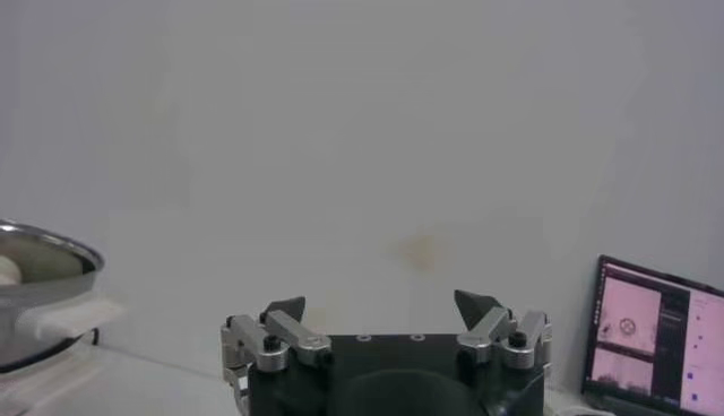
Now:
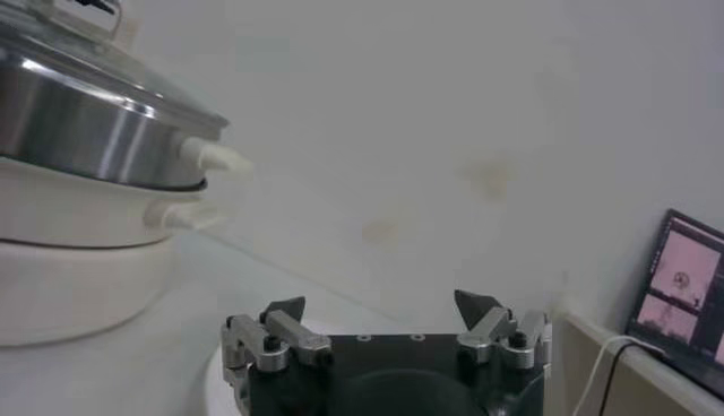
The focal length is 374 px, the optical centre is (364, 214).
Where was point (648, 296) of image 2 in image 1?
[598, 350]
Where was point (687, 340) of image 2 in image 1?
[647, 391]
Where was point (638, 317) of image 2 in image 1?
[592, 374]
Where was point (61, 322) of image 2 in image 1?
out of view
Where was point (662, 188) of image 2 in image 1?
[588, 236]
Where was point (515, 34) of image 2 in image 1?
[414, 113]
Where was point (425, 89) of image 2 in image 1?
[338, 177]
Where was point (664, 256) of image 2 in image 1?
[605, 304]
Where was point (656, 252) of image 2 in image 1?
[597, 302]
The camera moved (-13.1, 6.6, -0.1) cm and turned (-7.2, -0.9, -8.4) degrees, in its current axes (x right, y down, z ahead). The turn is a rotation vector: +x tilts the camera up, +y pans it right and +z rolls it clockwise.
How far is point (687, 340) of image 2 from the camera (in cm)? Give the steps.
In image 1: (647, 391)
Lens distortion: small
Corrected for the turn = (647, 391) rotated by (7.2, 0.9, 8.4) degrees = (616, 375)
Parallax in x = 616 - 687 = -71 px
Pixels from centre = 616 - 364 = 252 px
Depth = (focal length · move right - pixels from centre · move ahead) / parallax = (374 · (-13.1) - 252 · (-0.1)) / (-71) = (-4899.4 - (-25.2)) / (-71) = -4874.2 / (-71) = 68.7 cm
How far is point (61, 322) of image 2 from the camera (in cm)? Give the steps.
In image 1: out of view, so can't triangulate
Estimated depth ≈ 29.5 cm
